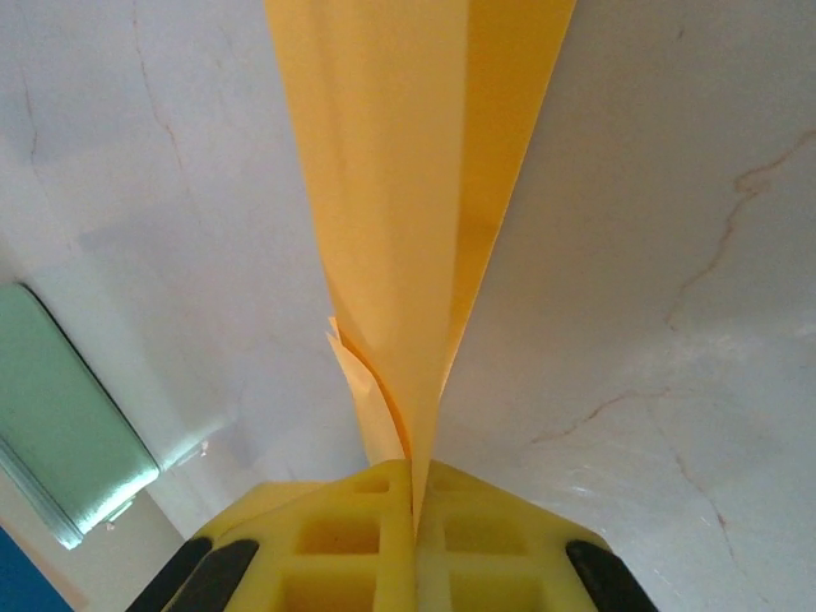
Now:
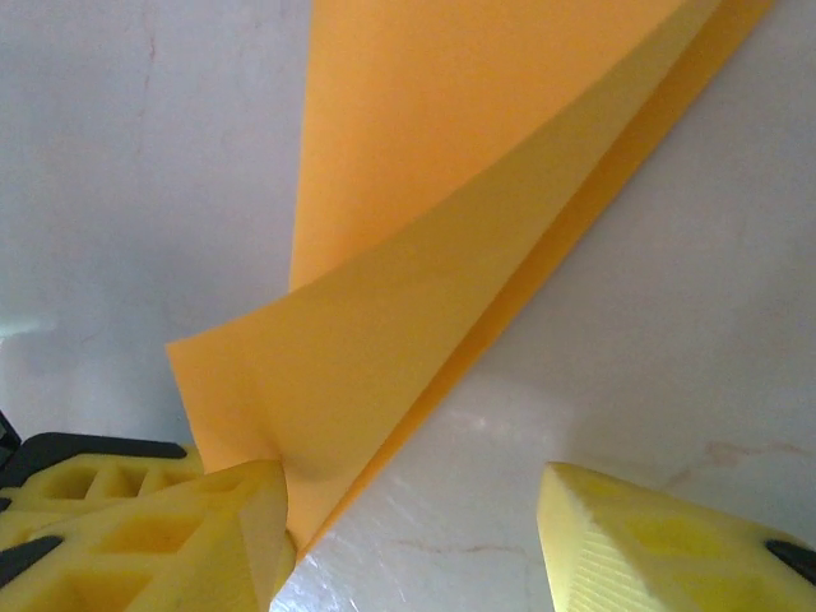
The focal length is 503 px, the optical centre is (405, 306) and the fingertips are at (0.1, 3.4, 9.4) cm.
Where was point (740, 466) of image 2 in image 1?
[773, 182]
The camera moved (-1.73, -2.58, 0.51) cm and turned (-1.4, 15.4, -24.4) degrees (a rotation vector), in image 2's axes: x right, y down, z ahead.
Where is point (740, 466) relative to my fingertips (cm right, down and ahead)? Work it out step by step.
Same point in image 1: (773, 182)
Lens distortion: small
Without the rotation = (773, 182) rotated by (1.4, -15.4, 24.4) degrees = (617, 303)
Shift in y = 303 - 466 = -163 px
Pixels from centre = 303 - 306 = -3 px
Depth = (focal length · move down - pixels from centre · move ahead) / shift = (503 · (-2.58) - (-3) · 0.51) / (-163) = (-1297.74 - (-1.53)) / (-163) = -1296.21 / (-163) = 8.0 cm
Right of the camera = (x - centre x) · depth / focal length = (740 - 405) · 8.0 / 503 = 5.3 cm
Down from the camera = (y - centre y) · depth / focal length = (466 - 306) · 8.0 / 503 = 2.5 cm
Offset = (right, down, depth) - fingertips = (5.3, 2.5, 8.0) - (0.1, 3.4, 9.4) = (5.2, -0.9, -1.4) cm
Between the fingers? no
